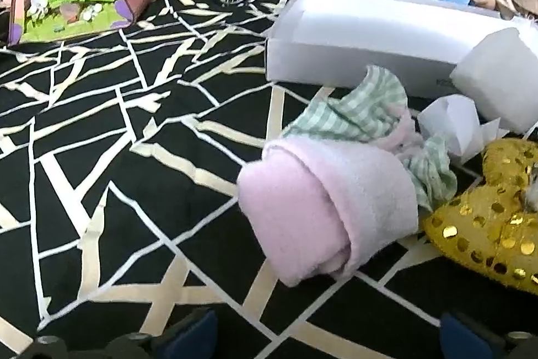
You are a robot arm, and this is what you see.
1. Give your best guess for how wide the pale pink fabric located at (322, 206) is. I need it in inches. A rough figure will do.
3 in
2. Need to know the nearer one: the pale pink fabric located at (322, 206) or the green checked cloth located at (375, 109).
the pale pink fabric
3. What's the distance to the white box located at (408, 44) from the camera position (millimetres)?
392 mm
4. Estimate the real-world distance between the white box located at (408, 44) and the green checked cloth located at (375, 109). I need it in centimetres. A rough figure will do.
24 cm
